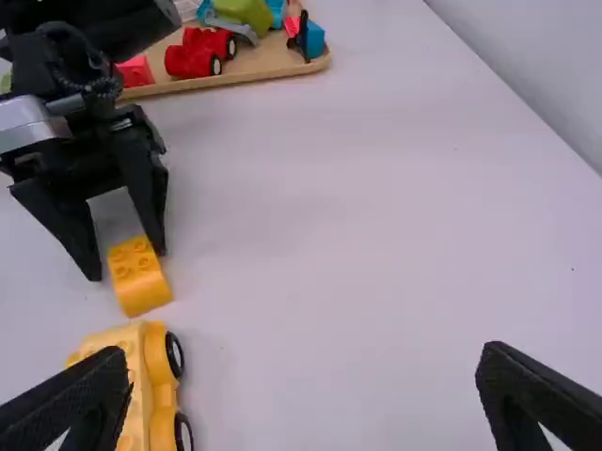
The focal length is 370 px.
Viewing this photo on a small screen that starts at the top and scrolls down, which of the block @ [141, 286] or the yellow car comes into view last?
the yellow car
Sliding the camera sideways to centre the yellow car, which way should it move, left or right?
left
